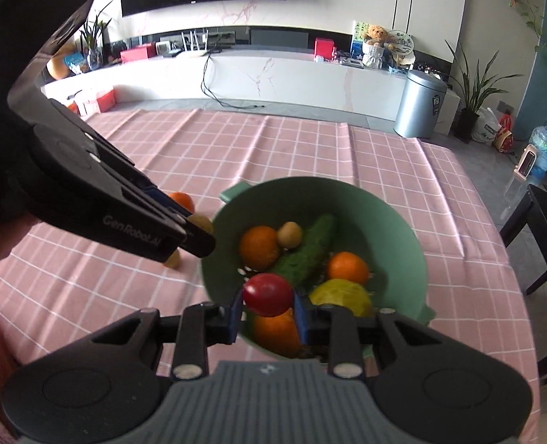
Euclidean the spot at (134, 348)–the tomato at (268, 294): 8.1 cm
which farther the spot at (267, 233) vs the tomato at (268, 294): the spot at (267, 233)
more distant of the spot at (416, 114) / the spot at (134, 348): the spot at (416, 114)
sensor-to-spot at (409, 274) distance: 22.8 cm
